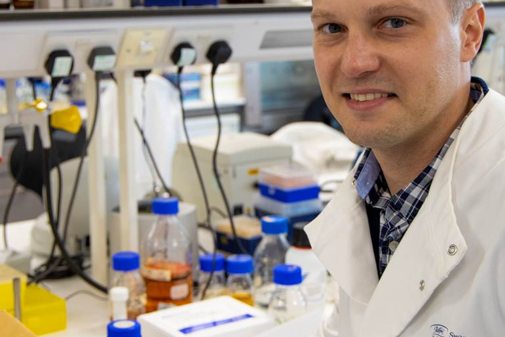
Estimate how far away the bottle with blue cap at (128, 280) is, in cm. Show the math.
Opposite edges: (121, 250), (133, 319)
Actual span ≈ 15.7 cm
Apparent span = √((133 − 121)² + (319 − 250)²) = 70 px
Focal length ≈ 810 px
Distance = focal length × actual span ÷ apparent span = 810 × 15.7 ÷ 70 = 181.7 cm
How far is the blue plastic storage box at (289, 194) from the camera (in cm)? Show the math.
Opposite edges: (259, 192), (319, 194)
Actual span ≈ 17.2 cm
Apparent span = √((319 − 259)² + (194 − 192)²) = 60 px
Distance = focal length × actual span ÷ apparent span = 810 × 17.2 ÷ 60 = 232.2 cm
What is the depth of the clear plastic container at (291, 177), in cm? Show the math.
Opposite edges: (257, 181), (313, 174)
Actual span ≈ 16.2 cm
Apparent span = √((313 − 257)² + (181 − 174)²) = 56 px
Distance = focal length × actual span ÷ apparent span = 810 × 16.2 ÷ 56 = 234.3 cm
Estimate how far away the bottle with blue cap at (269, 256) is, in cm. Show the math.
Opposite edges: (278, 215), (260, 306)
Actual span ≈ 23.6 cm
Apparent span = √((278 − 260)² + (306 − 215)²) = 93 px
Distance = focal length × actual span ÷ apparent span = 810 × 23.6 ÷ 93 = 205.5 cm
